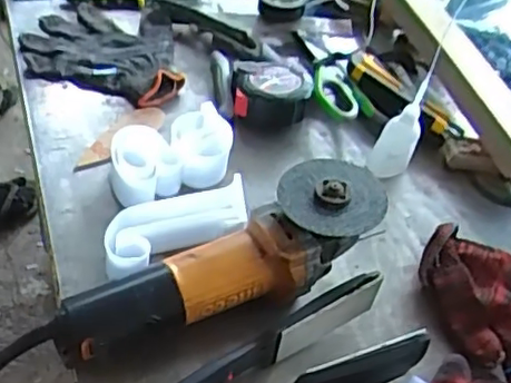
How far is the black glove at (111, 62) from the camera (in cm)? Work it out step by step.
Opposite edges: (18, 35), (184, 83)
Real size ≈ 20.0 cm
Size in the image = √((184 - 18)² + (83 - 35)²) = 173 px
Focal length ≈ 690 px
Depth = focal length · real size / size in the image = 690 · 20.0 / 173 = 79.8 cm
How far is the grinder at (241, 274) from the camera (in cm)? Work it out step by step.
Opposite edges: (68, 364), (380, 181)
Real size ≈ 29.6 cm
Size in the image = √((380 - 68)² + (364 - 181)²) = 362 px
Depth = focal length · real size / size in the image = 690 · 29.6 / 362 = 56.4 cm
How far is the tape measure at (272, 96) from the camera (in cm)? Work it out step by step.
Opposite edges: (231, 89), (313, 89)
Real size ≈ 9.0 cm
Size in the image = 313 - 231 = 82 px
Depth = focal length · real size / size in the image = 690 · 9.0 / 82 = 75.7 cm
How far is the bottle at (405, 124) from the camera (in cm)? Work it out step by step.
Opposite edges: (443, 41), (375, 176)
Real size ≈ 14.9 cm
Size in the image = √((443 - 375)² + (176 - 41)²) = 151 px
Depth = focal length · real size / size in the image = 690 · 14.9 / 151 = 68.1 cm
